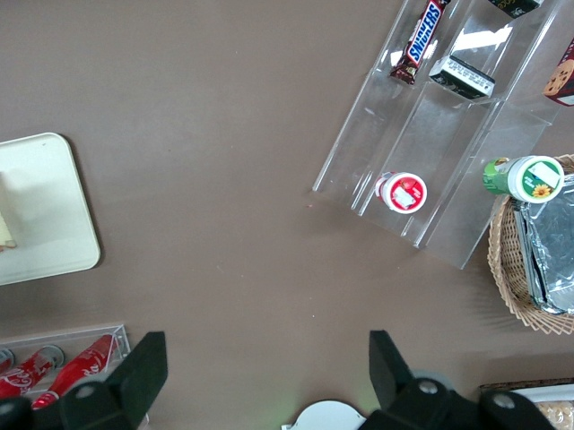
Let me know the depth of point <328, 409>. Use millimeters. 695
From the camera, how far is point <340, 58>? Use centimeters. 59
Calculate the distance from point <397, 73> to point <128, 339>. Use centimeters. 67
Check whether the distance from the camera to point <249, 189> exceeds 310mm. Yes
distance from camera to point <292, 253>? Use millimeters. 647
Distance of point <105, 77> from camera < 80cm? Yes
